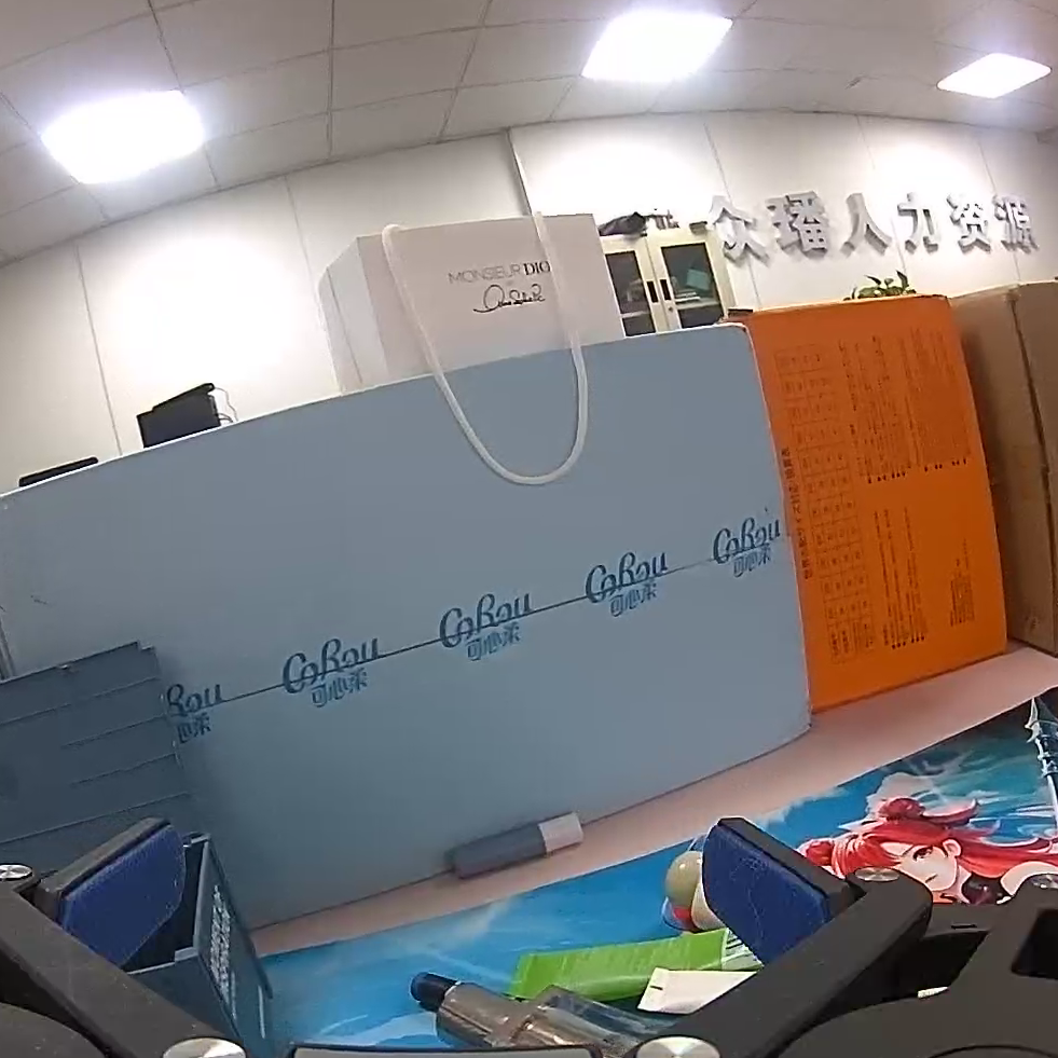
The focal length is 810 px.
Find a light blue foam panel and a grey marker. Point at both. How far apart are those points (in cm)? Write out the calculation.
Light blue foam panel: at (361, 588), depth: about 42.1 cm
Grey marker: at (517, 846), depth: about 44.9 cm
Gap across the image: about 16.8 cm
Depth gap = 44.9 - 42.1 = 2.8 cm
Total distance = sqrt(gap across the image^2 + depth gap^2) = sqrt(16.8^2 + 2.8^2) = 17.0 cm
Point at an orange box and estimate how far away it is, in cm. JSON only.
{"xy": [890, 497], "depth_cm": 50.7}
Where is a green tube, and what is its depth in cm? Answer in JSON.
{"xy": [619, 969], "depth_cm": 30.4}
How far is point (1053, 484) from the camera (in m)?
0.450
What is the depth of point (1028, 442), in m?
0.459
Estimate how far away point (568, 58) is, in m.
2.932
